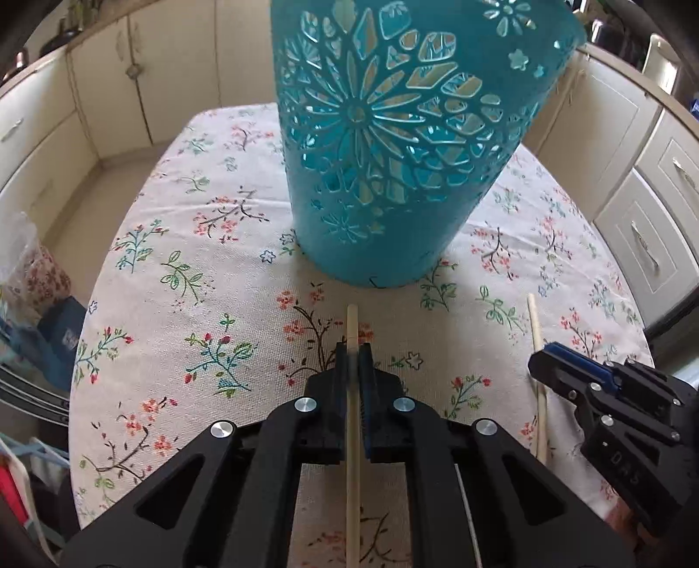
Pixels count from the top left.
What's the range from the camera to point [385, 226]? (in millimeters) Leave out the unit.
107
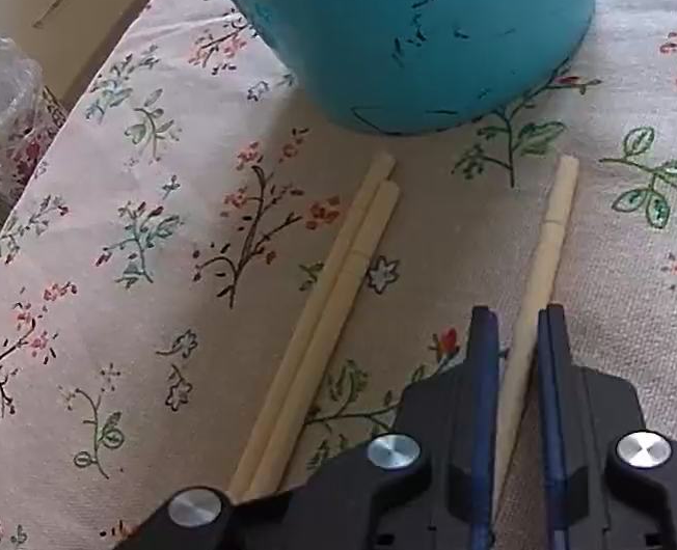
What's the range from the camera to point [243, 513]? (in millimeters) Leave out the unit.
80
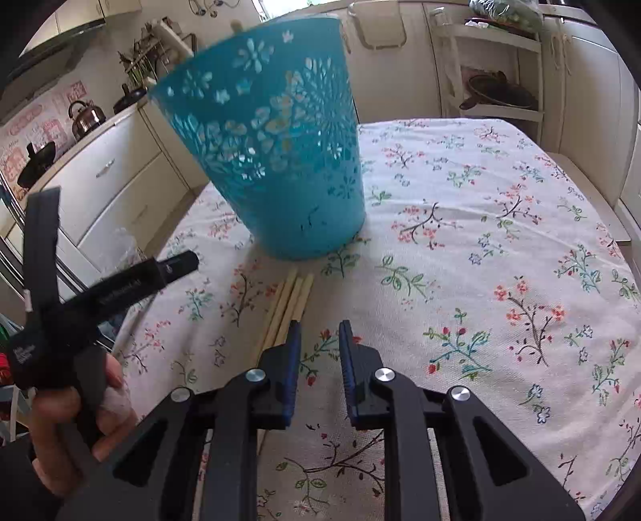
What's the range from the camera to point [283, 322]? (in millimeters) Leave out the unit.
156
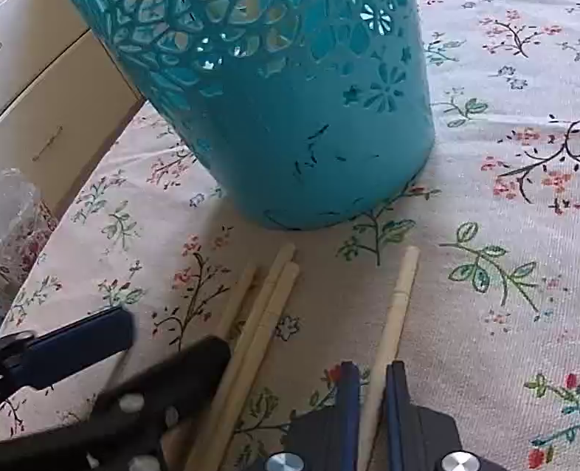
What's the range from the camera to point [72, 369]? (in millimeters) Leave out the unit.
156
